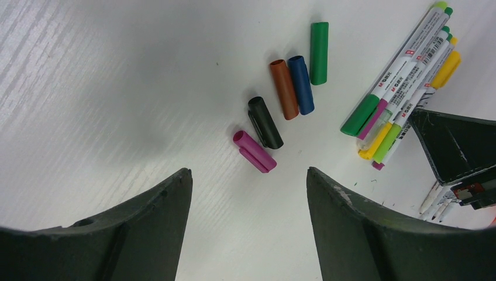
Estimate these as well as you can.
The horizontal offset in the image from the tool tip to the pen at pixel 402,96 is 14.2cm to the right.
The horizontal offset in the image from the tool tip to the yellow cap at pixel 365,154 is 11.3cm to the right.
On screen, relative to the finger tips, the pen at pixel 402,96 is higher.
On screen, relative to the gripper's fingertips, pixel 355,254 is lower.
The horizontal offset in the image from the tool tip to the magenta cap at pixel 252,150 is 0.2cm to the right.
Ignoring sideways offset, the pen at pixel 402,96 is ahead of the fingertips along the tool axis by 9.9cm.
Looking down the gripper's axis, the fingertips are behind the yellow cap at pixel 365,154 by 6.4cm.
